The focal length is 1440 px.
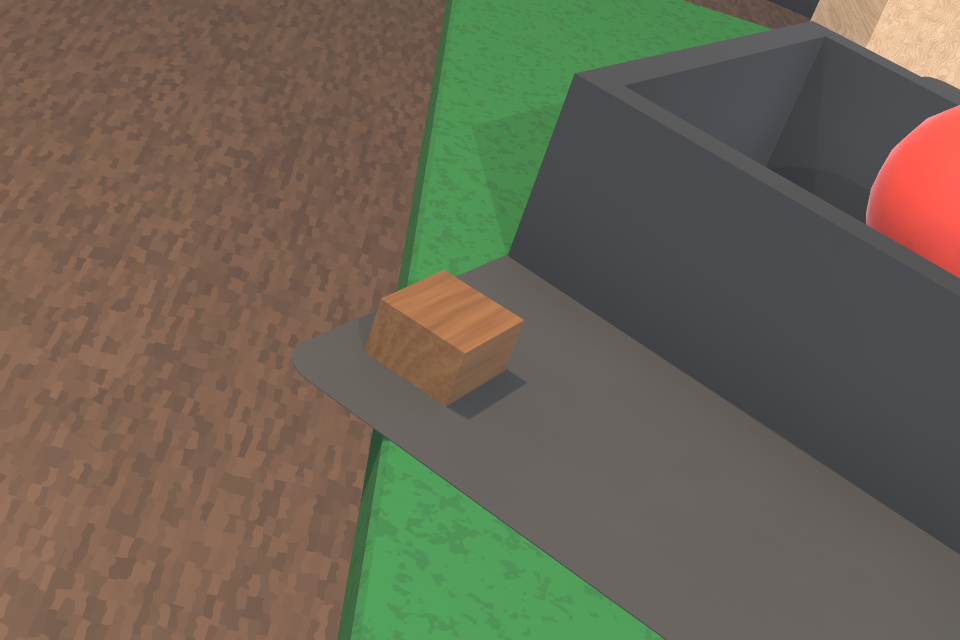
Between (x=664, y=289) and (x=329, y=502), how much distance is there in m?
0.92

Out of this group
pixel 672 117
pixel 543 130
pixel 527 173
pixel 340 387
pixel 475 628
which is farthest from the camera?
pixel 543 130

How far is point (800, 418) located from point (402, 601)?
0.579 ft

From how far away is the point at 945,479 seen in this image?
453mm

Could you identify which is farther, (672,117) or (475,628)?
(672,117)

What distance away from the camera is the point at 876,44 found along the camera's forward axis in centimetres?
192.3

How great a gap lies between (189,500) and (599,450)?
3.061ft

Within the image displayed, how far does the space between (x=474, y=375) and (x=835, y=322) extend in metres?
0.12

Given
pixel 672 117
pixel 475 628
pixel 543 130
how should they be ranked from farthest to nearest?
pixel 543 130 > pixel 672 117 > pixel 475 628

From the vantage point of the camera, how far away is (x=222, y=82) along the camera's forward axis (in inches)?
82.50

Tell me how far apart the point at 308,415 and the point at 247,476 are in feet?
0.43

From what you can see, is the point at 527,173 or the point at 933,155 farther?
the point at 527,173

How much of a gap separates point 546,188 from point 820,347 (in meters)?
0.11

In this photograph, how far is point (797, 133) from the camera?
654 mm

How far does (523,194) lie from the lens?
1.913 feet

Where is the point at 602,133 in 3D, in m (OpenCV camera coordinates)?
(0.042, -0.064, 0.496)

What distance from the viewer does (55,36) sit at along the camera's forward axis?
205.3 cm

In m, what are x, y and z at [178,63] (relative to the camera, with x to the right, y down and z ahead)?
(-0.441, -0.375, 2.104)

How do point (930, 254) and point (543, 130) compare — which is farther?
point (543, 130)

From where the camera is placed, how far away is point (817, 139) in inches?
25.55

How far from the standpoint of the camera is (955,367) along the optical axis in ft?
1.45

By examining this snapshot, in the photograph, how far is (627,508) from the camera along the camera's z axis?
422 millimetres

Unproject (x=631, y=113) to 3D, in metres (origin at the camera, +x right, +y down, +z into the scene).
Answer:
(0.051, -0.070, 0.487)
